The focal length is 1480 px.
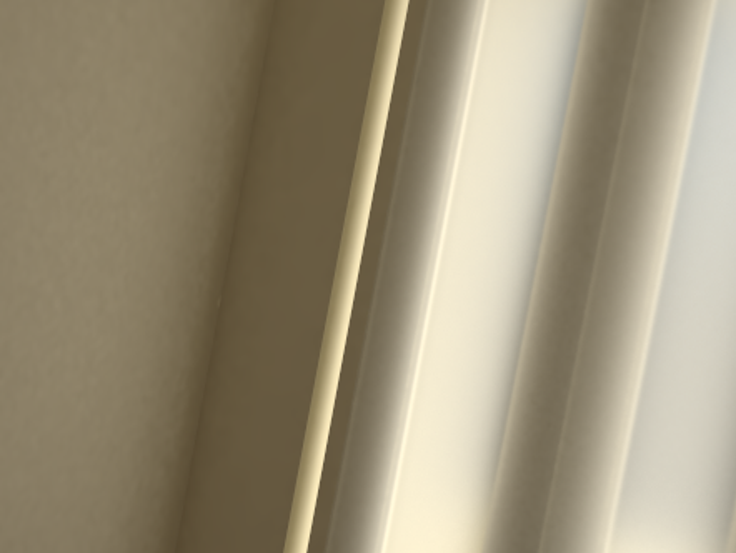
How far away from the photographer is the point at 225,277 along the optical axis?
157 inches

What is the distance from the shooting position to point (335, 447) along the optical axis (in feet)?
12.4

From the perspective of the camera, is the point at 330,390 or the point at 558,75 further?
the point at 330,390

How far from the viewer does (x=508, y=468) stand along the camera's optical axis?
349 centimetres

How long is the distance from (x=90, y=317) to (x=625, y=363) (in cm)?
127

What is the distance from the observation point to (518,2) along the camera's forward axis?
3.58 meters

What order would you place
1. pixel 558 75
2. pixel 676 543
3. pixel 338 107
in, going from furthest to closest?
pixel 338 107 > pixel 558 75 > pixel 676 543

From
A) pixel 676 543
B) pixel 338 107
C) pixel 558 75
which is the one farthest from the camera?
pixel 338 107

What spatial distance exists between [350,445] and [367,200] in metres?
0.65

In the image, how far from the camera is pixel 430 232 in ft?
12.0

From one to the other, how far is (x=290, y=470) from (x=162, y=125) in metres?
0.95

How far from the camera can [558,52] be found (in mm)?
3516

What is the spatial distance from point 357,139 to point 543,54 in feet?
1.79

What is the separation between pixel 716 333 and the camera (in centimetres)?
327

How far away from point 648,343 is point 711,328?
14 cm

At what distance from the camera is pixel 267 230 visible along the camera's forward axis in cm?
394

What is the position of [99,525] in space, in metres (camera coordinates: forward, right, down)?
(3.73, -0.69, 0.64)

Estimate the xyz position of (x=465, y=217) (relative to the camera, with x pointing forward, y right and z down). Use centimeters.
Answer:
(361, 23, -14)

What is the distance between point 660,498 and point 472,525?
0.47m

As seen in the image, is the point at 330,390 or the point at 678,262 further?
the point at 330,390

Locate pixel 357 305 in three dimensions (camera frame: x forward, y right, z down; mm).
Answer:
(3770, -29, 74)

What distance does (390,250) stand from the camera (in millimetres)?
3710

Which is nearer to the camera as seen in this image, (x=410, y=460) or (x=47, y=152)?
(x=47, y=152)
